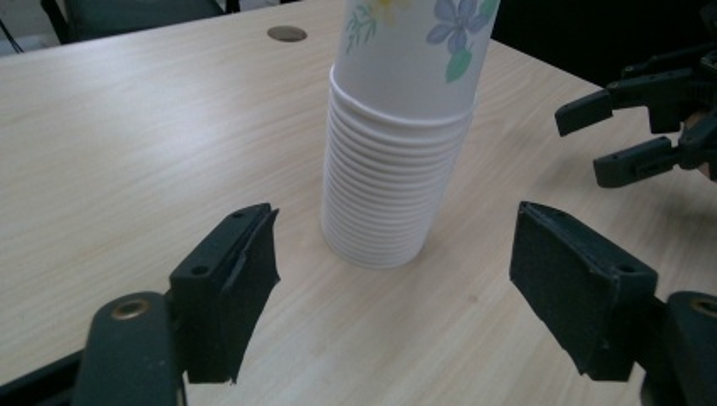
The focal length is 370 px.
Question: If you stretched a string from the spot at x=325, y=322 straight to the spot at x=437, y=359, how long would it be? Roughly is fine.
Answer: 6 cm

Question: Camera-to-spot at x=325, y=322 range? Roughly is fine.
Answer: 20 cm

Question: What's the spatial distance between the spot at x=339, y=241 and the spot at x=499, y=356? Roughly is fine.
Answer: 11 cm

Question: Who is nearer to the camera, the spot at x=235, y=359 or the spot at x=499, y=356?
Answer: the spot at x=235, y=359

